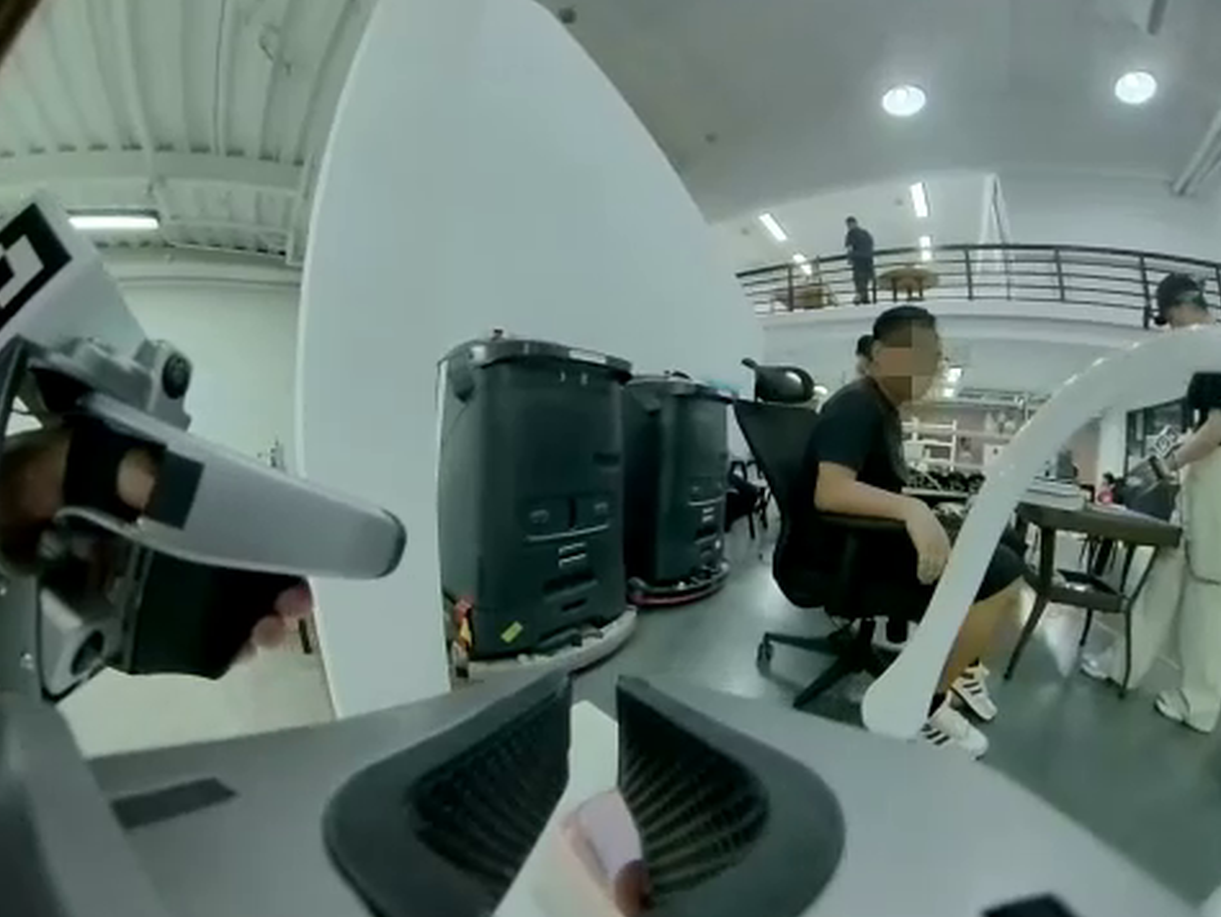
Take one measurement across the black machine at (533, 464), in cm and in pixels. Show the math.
Actual size ~ 88.8 cm
Endpoints: (529, 654), (536, 342)
Size in pixels = sqrt((536 - 529)**2 + (654 - 342)**2) = 312 px
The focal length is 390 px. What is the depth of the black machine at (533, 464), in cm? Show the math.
Distance from the camera = focal length * actual size / size in pixels = 390 * 88.8 / 312 = 111.0 cm
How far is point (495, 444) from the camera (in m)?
1.026
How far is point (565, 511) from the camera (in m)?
1.136
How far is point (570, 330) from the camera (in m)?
1.740
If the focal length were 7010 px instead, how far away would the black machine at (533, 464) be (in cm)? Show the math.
Distance from the camera = focal length * actual size / size in pixels = 7010 * 88.8 / 312 = 1995.2 cm
